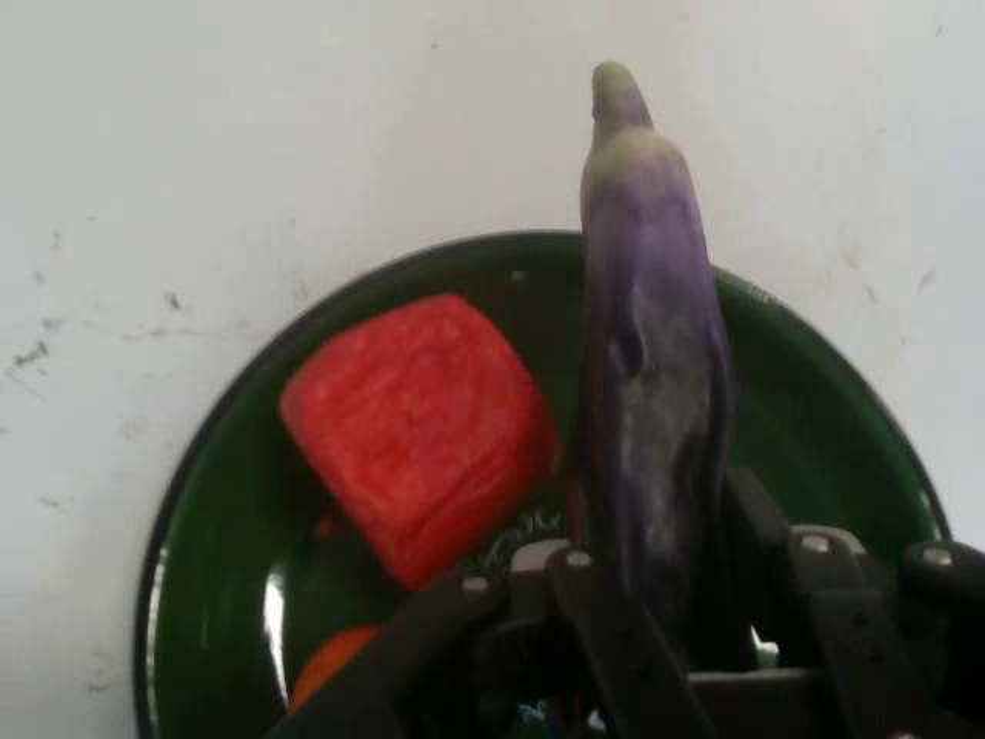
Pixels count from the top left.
**Question:** Of the two upright gridlines in a rule-of-thirds overlay, which one, right or left, is more distant from the green plate at column 243, row 591?
**Answer:** right

**Question:** Is the green plate at column 243, row 591 closer to the image's left edge than to its right edge?
**Answer:** yes

